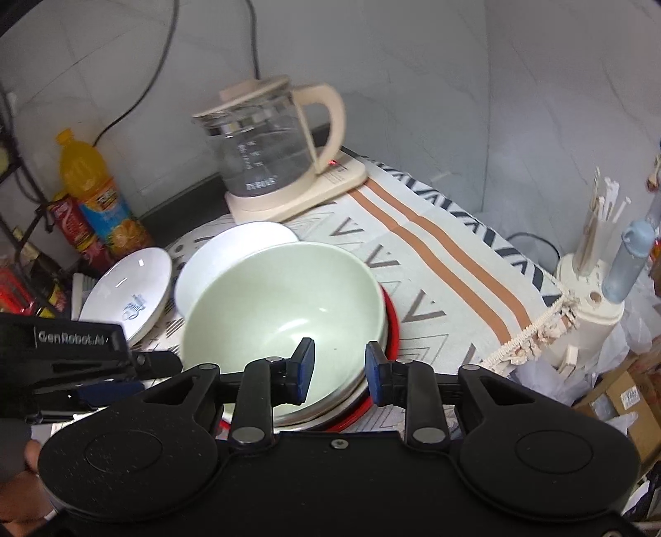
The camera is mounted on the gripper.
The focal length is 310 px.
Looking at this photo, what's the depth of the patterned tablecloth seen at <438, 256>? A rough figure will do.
0.34 meters
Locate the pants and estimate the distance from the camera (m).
not visible
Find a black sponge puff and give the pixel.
no black sponge puff in view
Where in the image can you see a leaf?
not in this picture
